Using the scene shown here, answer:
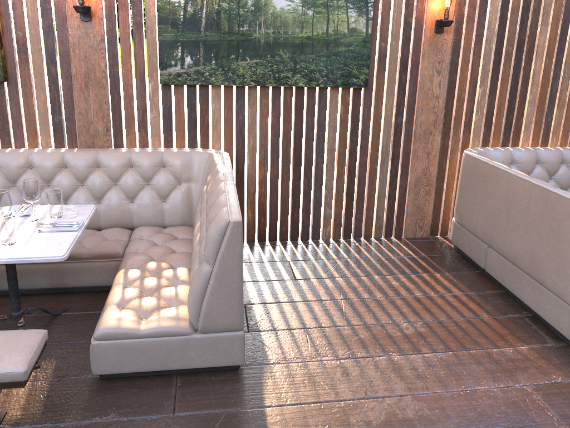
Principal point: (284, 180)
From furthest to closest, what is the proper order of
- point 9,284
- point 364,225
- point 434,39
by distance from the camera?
point 364,225 → point 434,39 → point 9,284

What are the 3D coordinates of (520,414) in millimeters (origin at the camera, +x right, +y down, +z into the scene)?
(1129, 1120, 2365)

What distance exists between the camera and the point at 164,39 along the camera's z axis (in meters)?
3.67

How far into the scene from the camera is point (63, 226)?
2700 millimetres

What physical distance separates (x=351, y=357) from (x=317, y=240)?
169 centimetres

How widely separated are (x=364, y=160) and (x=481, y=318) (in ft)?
5.26

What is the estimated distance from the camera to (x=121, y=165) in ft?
12.2

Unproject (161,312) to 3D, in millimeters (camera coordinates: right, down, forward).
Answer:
(-642, 684, 2564)

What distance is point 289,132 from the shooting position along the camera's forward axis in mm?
4074

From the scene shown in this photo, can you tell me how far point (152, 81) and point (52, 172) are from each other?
1008 millimetres

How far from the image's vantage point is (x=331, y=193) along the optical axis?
4.28 meters

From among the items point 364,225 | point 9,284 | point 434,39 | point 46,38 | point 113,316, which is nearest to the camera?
point 113,316

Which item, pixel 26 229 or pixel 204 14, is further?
pixel 204 14

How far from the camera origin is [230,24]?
3710 mm

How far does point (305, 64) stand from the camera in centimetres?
387

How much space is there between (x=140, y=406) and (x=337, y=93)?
2.71m

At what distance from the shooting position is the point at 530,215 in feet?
10.6

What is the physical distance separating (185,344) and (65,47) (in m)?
2.42

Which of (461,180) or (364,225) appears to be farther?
(364,225)

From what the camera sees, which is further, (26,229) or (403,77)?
(403,77)

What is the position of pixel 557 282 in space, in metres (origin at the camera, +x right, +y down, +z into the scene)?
(1.65, 0.62, 2.98)

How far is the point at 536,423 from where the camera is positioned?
7.57 feet

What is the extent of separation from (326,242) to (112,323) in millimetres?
2263
